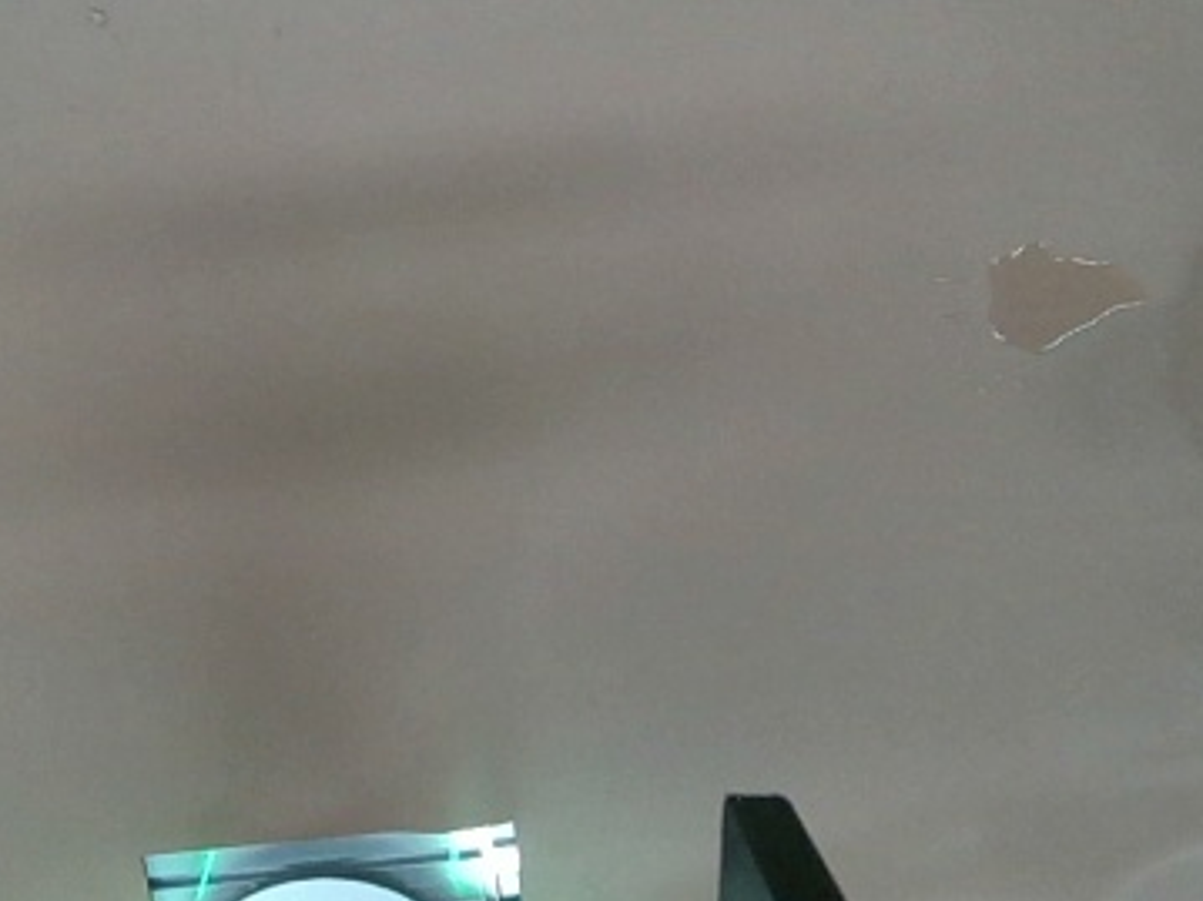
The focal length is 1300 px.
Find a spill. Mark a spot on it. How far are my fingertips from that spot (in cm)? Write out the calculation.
Where the fingertips would meet: at (344, 823), depth: about 16.4 cm
Spill: at (1043, 299), depth: about 58.1 cm
Forward = object depth - fingertip depth = 58.1 - 16.4 = 41.7 cm
Right of the fingertips: about 28.8 cm
Down from the fingertips: about -7.7 cm
Total distance = sqrt(forward^2 + right^2 + down^2) = sqrt(41.7^2 + 28.8^2 + (-7.7)^2) = 51.3 cm
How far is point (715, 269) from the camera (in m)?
0.571
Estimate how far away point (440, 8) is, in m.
0.528
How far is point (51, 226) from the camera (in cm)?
55.6
